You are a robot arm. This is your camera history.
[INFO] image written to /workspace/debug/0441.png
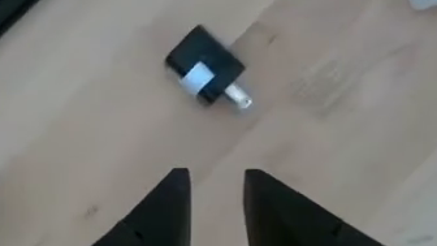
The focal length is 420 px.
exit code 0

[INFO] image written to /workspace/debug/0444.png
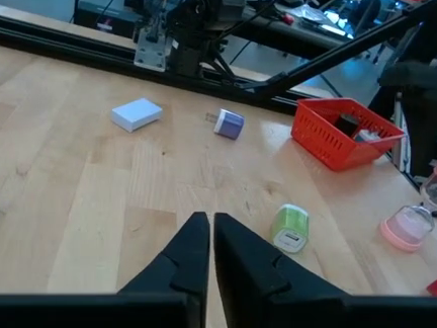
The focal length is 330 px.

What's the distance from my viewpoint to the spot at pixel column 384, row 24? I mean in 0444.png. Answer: I'd estimate 21.0 inches.
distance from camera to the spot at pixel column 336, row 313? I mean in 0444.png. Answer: Somewhere near 1.5 inches.
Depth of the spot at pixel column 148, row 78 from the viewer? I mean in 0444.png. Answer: The camera is 20.2 inches from the spot at pixel column 148, row 78.
